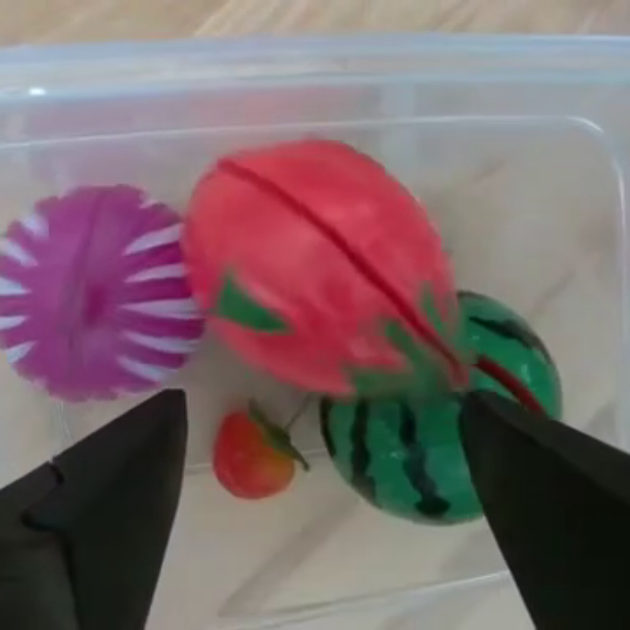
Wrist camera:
> Which would take less wrapping paper to cover completely, the red strawberry @ <259, 455> or the purple striped ball?
The red strawberry
> Counting pixel columns from the left edge, does the tupperware sit in a higher-numbered column than the purple striped ball?
Yes
> Which would hide a smaller part of the camera image when carried close to the lens, the purple striped ball or the red strawberry @ <259, 455>?
The red strawberry
> If this photo were printed and then turned round through a full circle, which side would the purple striped ball be on, left or right?
Left
> Would tapping the tupperware from the left move it closer to the middle of the image?
No
> Suppose the picture is drawn on a screen starting at its top row. Which shows up first, the tupperware or the red strawberry @ <259, 455>?
The tupperware
